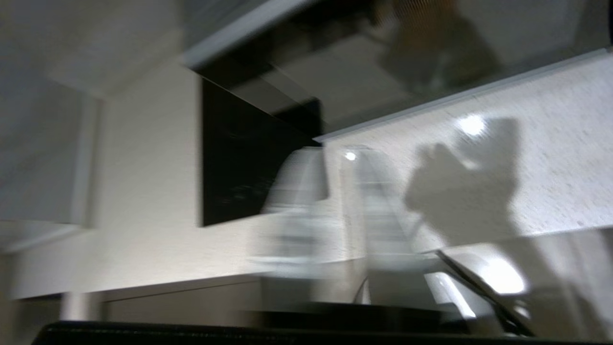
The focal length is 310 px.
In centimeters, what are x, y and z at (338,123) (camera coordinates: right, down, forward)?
(4.9, -8.0, 47.5)

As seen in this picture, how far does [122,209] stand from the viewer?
0.794 meters

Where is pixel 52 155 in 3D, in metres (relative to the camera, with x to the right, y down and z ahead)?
(-0.748, -0.060, 0.893)

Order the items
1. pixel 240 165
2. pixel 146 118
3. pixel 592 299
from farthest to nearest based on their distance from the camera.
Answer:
pixel 146 118 > pixel 240 165 > pixel 592 299

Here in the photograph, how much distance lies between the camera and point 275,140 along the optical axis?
549 mm

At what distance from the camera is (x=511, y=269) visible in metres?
0.345

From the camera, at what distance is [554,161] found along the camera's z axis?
1.110 feet

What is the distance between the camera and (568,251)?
322 mm

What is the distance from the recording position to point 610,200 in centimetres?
30.9

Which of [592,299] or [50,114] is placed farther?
[50,114]

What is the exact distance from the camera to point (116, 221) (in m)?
0.798

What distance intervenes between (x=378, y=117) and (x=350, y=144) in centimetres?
5.7

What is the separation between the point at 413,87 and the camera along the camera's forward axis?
40.4 cm

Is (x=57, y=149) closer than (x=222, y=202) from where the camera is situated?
No

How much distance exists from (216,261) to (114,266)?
1.224ft

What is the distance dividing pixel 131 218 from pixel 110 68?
0.441 meters

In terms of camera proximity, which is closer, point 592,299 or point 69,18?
point 592,299

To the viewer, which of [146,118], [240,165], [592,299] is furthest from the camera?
[146,118]

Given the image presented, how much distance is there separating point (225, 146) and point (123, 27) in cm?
43.8

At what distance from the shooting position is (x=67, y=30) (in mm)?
729

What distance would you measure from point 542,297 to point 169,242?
2.141 feet

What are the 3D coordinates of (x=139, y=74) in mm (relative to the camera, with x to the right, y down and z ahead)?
(-476, -289, 867)

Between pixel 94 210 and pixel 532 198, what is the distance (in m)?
1.018
